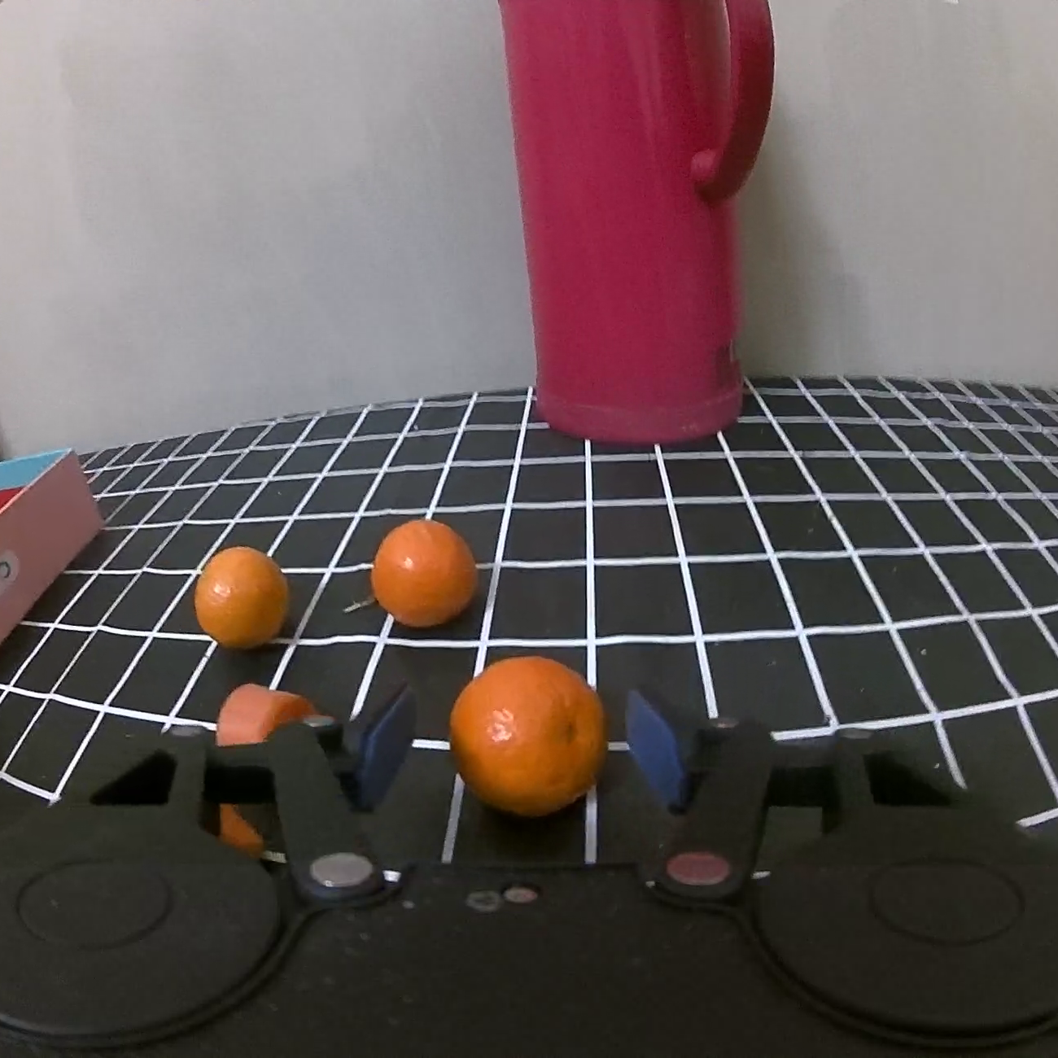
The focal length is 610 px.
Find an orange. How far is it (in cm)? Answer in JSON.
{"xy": [528, 736], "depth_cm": 14.1}
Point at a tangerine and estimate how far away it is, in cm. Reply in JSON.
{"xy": [239, 601], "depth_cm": 20.7}
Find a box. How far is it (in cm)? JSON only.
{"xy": [4, 526], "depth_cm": 23.8}
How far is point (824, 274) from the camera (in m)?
0.377
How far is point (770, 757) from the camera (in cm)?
8.0
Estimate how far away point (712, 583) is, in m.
0.231
